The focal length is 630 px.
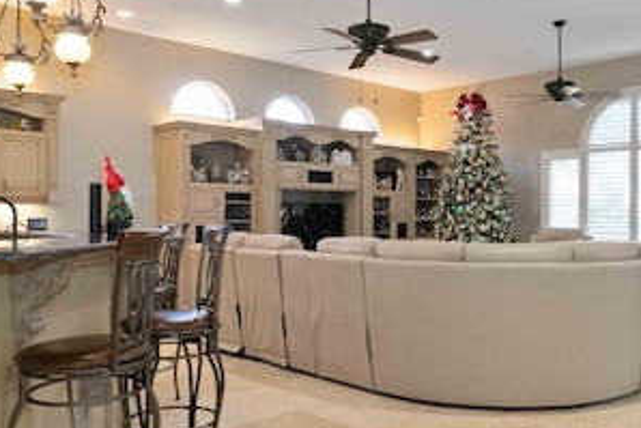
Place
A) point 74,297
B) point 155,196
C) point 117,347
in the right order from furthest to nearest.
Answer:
point 155,196
point 74,297
point 117,347

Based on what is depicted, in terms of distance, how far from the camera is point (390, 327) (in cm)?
406

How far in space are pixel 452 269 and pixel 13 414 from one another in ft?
8.12

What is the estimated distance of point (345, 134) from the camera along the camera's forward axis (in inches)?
355

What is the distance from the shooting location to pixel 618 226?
8.38 metres

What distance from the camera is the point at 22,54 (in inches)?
191

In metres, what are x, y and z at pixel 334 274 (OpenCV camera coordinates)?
(0.11, 0.42, 4.35)

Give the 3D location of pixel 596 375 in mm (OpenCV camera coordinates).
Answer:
(1745, 1017, 3840)

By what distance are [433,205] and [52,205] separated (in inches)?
232

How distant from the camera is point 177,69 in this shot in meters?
8.05

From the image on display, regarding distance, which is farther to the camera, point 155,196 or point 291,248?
point 155,196

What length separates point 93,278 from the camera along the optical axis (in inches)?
130

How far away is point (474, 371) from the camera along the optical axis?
385cm

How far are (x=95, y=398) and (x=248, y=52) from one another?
22.7 feet

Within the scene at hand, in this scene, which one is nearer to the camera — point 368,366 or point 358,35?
point 368,366

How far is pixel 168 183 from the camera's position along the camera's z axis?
7614 mm

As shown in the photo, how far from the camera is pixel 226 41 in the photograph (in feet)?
26.4

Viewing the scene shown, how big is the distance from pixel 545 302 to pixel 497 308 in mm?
289

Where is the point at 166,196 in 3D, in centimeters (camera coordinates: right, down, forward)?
(-179, -19, 766)

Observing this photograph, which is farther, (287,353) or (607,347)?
(287,353)

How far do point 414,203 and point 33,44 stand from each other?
580cm

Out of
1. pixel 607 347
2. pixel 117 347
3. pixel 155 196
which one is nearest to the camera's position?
pixel 117 347

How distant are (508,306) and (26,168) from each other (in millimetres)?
5100
